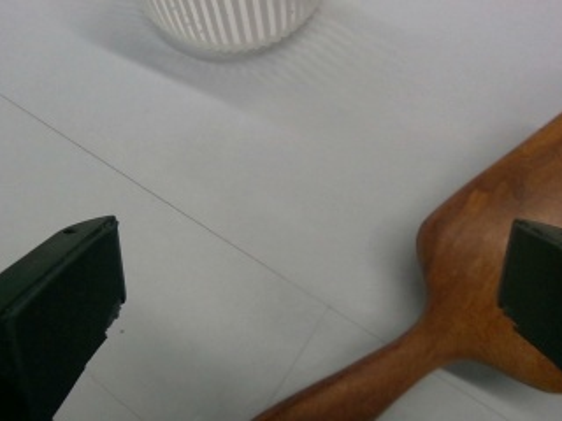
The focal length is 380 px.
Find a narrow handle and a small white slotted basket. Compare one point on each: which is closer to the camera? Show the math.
Narrow handle: pixel (352, 395), depth ≈ 15.3 cm
Small white slotted basket: pixel (215, 25), depth ≈ 21.1 cm
Comparison: 15.3 < 21.1
Answer: narrow handle
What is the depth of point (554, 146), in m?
0.151
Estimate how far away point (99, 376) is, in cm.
18.7
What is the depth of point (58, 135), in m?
0.235
